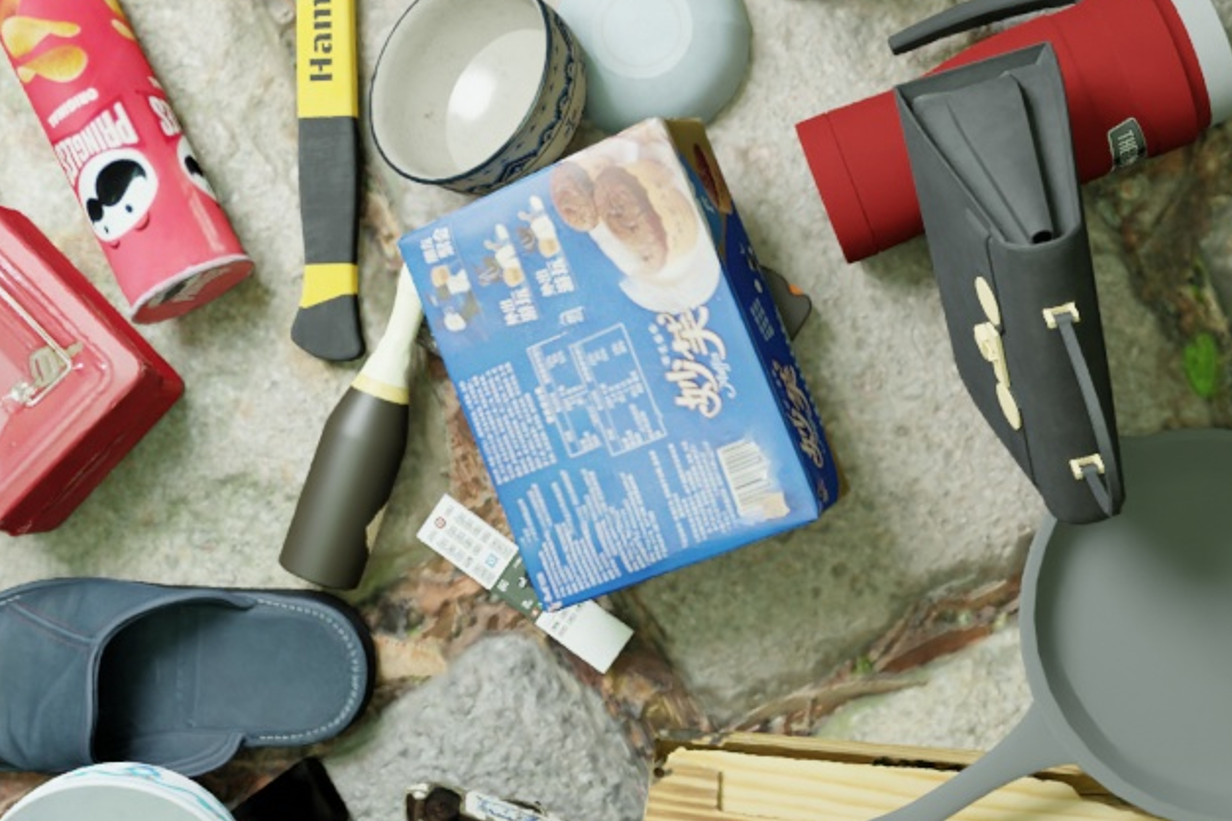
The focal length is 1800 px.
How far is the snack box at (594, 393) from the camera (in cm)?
89.2
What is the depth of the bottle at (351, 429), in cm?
95.6
